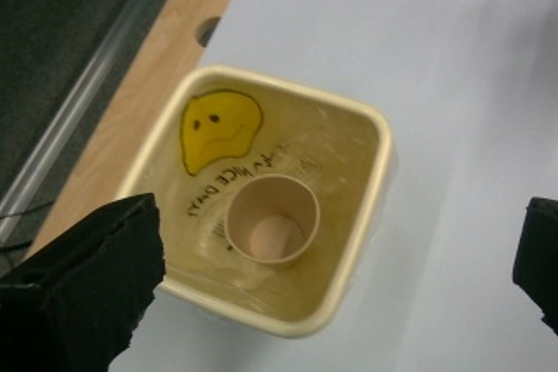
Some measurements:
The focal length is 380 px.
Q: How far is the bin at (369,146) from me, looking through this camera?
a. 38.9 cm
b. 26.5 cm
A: b.
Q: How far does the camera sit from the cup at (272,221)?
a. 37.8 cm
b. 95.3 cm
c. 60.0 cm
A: a.
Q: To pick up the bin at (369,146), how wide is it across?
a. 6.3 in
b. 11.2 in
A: a.
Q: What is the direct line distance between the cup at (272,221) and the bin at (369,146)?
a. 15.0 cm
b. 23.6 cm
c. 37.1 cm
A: a.
